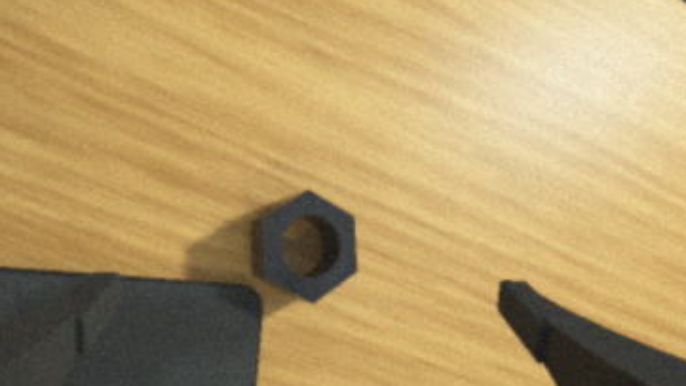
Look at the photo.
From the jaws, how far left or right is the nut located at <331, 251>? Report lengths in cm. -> 1.1 cm right
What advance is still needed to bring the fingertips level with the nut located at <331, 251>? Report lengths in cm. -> About 8.2 cm
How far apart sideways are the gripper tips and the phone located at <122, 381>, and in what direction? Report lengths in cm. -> 6.6 cm left
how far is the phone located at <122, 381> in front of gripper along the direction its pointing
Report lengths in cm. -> About 4.6 cm
